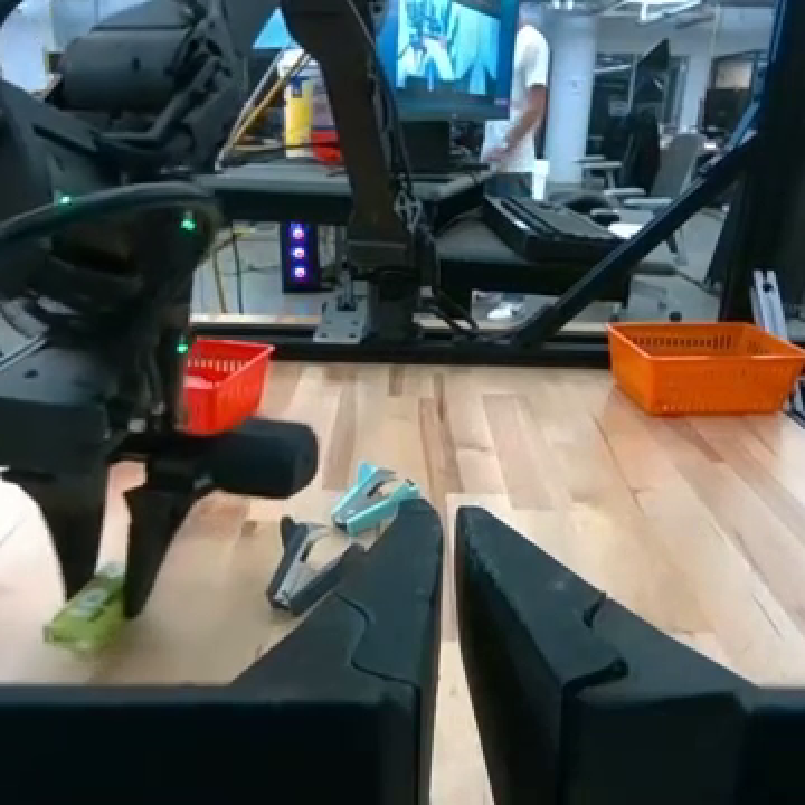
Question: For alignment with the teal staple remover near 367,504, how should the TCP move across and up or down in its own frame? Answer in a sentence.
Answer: Shift 0.021 m left and 0.163 m down.

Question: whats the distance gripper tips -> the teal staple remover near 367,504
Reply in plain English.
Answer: Distance from the fingertips to the teal staple remover near 367,504: 0.362 m.

